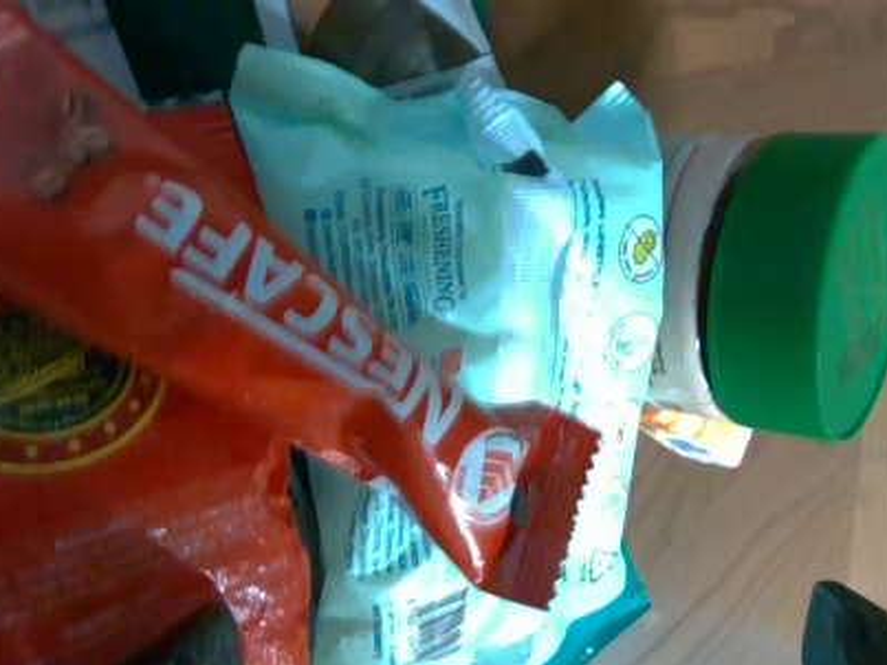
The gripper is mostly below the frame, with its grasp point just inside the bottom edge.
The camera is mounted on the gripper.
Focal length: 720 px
Robot self-check: advance 3 centimeters in gripper direction; still short of the green-lidded jar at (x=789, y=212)?
[A] Yes
[B] No
Answer: [A]
Along the gripper frame's vertical axis, how far is the pale teal wipes pack from where the gripper points?
[A] 5.0 centimeters up
[B] 5.0 centimeters down
Answer: [A]
Up or down, and how much, to bring the fingers in line with the green-lidded jar in the wrist camera picture?
[A] 4.6 centimeters up
[B] 4.6 centimeters down
Answer: [A]
gripper to the green-lidded jar: go left or go right?
[A] left
[B] right
Answer: [B]
How much does the wrist need to advance for the fingertips to be even with the pale teal wipes pack?
[A] 7.1 centimeters
[B] 4.7 centimeters
[C] 10.8 centimeters
Answer: [B]
